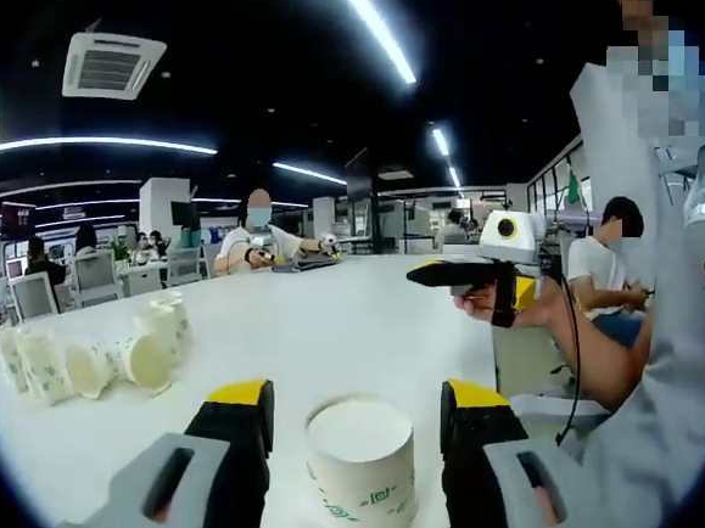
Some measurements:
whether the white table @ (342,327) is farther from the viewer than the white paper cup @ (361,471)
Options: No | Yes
Yes
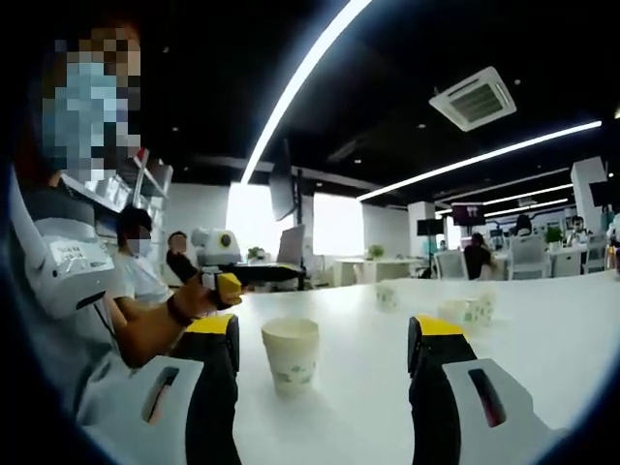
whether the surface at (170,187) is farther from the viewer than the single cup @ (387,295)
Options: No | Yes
Yes
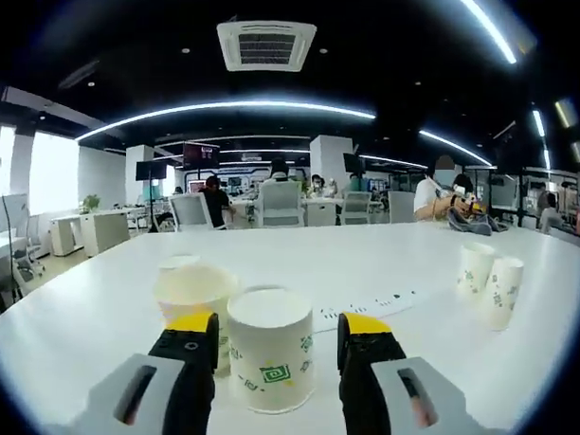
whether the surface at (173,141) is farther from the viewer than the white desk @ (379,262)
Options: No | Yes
Yes
